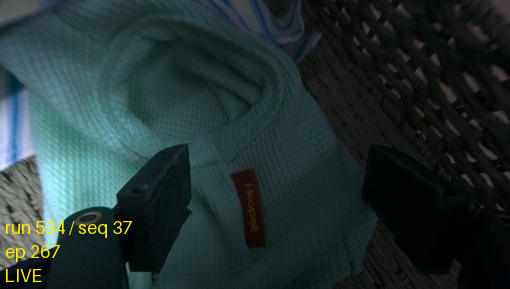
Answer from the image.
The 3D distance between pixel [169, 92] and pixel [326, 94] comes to 7.9 cm.
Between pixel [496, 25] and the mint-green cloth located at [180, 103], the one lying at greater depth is the mint-green cloth located at [180, 103].
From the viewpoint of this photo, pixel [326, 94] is 13.8 cm away.
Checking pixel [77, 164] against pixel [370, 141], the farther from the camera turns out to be pixel [370, 141].
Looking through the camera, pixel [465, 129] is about 10.3 cm away.
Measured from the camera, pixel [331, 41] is 14.0 cm away.
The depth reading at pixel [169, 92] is 11.7 cm.
